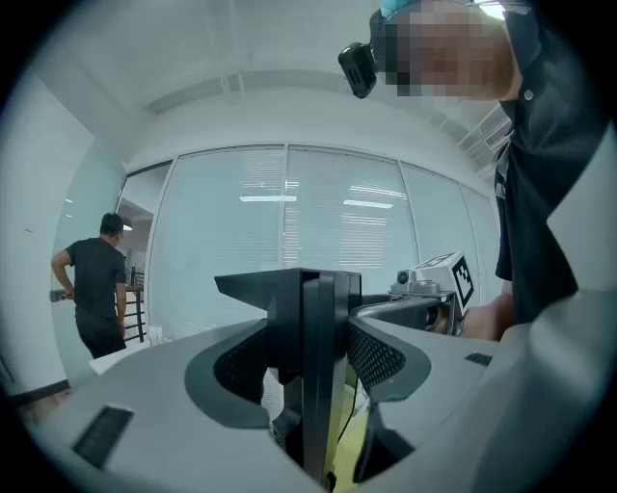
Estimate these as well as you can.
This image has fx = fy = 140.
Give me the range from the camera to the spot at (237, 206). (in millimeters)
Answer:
969
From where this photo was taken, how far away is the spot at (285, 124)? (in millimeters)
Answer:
1129
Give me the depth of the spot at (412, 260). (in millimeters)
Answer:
977
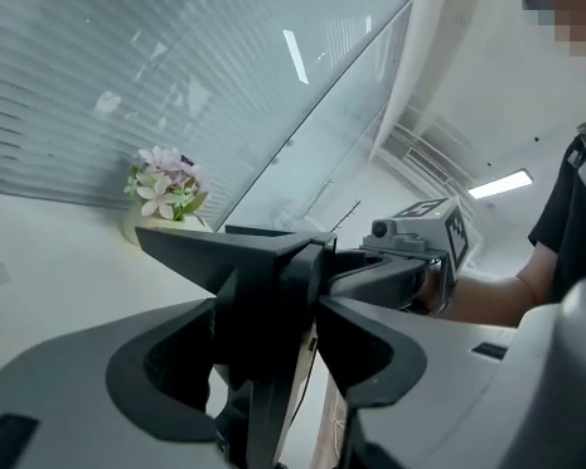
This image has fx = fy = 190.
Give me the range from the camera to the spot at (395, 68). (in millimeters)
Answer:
1100
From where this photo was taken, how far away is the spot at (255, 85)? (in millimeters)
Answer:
396
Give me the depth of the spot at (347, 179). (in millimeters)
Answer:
2509
